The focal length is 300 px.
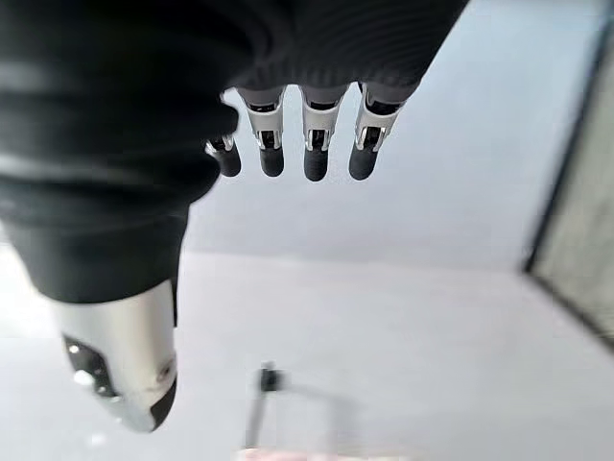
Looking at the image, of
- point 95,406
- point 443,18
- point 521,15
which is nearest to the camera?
point 443,18

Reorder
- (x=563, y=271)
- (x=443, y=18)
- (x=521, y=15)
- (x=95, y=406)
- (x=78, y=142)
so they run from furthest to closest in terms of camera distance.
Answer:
1. (x=563, y=271)
2. (x=521, y=15)
3. (x=95, y=406)
4. (x=443, y=18)
5. (x=78, y=142)

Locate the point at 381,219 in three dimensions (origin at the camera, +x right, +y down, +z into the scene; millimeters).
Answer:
(330, -93, 1118)

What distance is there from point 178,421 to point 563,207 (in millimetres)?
1333

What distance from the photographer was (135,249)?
0.08 meters

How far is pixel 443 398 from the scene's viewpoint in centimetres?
71.8

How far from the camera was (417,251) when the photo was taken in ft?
3.82

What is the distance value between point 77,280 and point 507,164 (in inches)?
47.68

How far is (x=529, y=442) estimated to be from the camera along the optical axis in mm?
619

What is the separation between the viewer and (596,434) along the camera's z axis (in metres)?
0.62

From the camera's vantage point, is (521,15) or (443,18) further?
(521,15)

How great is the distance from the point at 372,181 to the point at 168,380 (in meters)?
1.03

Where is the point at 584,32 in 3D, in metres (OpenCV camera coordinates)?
(0.799, -0.579, 0.801)

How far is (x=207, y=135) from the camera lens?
6.5 cm

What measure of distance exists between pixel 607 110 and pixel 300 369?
1136 mm

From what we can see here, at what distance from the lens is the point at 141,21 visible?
0.05m

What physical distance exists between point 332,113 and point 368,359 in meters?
0.79

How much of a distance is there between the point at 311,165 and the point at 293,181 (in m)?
0.94

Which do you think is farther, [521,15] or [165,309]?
[521,15]

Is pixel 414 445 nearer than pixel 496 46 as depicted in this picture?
Yes

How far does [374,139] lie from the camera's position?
0.17m

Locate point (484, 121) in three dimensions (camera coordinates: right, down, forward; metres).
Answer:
(0.594, -0.378, 0.934)

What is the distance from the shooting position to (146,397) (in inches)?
4.67
